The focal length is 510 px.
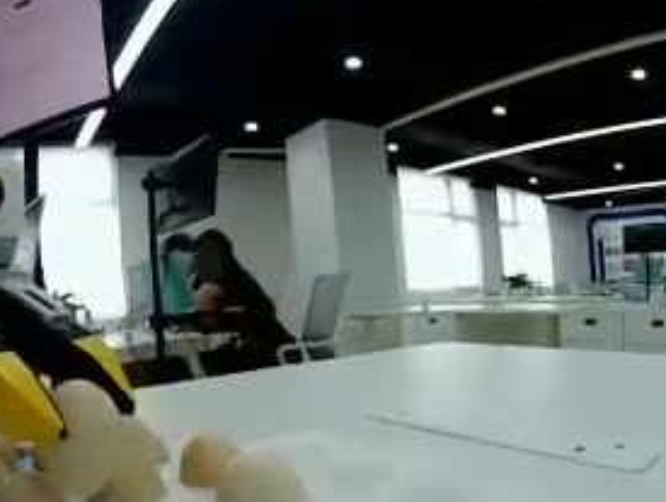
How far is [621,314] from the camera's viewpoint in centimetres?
236.5

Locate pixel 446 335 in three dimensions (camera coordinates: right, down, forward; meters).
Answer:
(0.780, 0.560, 3.410)

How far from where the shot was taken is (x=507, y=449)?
36.0 centimetres

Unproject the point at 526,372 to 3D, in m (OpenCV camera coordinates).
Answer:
(0.299, 0.173, 0.730)

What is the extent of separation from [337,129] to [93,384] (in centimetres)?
476.6

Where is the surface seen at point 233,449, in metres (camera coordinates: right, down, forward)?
(-0.053, 0.105, 0.254)

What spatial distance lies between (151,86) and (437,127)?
2958 mm

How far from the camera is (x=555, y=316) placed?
3.01 m

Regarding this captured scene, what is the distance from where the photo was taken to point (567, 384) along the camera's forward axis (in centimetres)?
61.1

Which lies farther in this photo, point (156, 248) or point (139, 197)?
point (139, 197)

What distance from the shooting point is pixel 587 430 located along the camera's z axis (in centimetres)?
39.0

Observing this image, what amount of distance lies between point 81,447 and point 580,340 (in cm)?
279.6

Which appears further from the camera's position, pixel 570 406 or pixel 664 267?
pixel 664 267

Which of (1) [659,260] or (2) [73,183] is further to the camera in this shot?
(1) [659,260]

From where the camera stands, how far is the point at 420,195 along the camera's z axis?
6.29m

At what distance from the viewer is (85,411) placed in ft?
0.62

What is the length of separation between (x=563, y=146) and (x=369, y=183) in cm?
271.2

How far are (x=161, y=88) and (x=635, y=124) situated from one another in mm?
4638

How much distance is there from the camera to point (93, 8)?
798 millimetres

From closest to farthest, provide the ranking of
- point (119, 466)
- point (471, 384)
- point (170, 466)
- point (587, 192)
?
point (119, 466) < point (170, 466) < point (471, 384) < point (587, 192)

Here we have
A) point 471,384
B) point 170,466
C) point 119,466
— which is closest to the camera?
point 119,466

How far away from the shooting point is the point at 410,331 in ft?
11.90

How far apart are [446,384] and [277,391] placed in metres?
0.24
